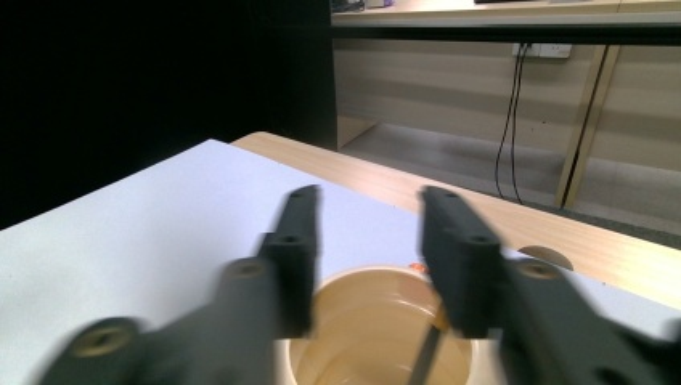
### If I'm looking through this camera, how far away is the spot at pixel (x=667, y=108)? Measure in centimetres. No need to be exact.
Roughly 105cm.

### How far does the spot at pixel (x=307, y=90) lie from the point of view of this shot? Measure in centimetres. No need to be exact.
Roughly 136cm.

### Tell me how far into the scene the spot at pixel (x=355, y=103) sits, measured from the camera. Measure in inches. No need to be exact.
Roughly 69in.

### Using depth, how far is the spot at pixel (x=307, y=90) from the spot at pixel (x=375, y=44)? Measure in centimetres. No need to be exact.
Roughly 42cm.

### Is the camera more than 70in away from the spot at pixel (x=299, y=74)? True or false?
False.

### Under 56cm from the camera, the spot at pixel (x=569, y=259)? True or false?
True.

